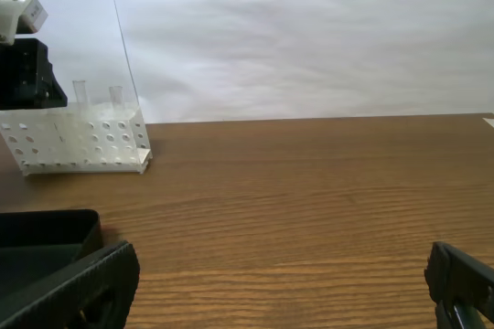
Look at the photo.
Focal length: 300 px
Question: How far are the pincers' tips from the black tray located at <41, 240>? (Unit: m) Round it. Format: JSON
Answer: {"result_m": 0.35}

